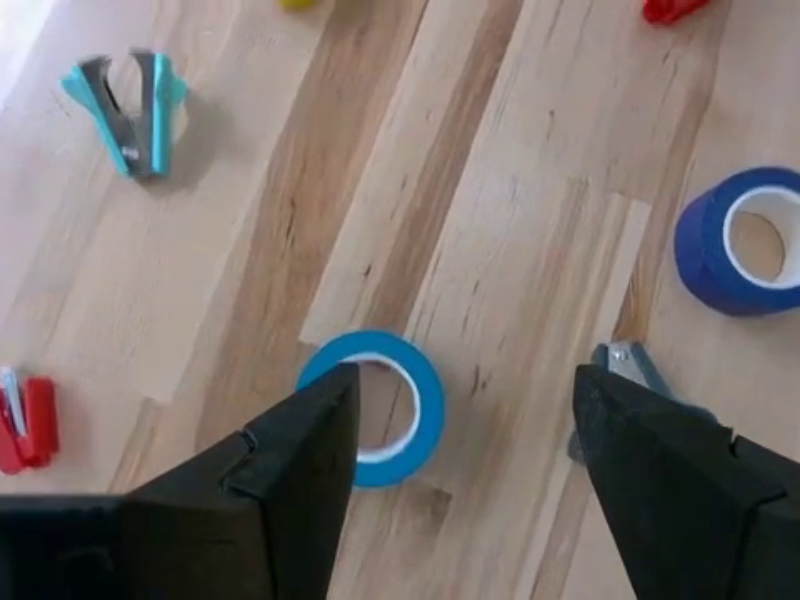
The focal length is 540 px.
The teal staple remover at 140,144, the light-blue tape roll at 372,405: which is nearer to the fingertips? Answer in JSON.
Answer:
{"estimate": "light-blue tape roll"}
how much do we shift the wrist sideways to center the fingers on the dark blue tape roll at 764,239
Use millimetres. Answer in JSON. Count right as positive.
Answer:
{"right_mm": 147}
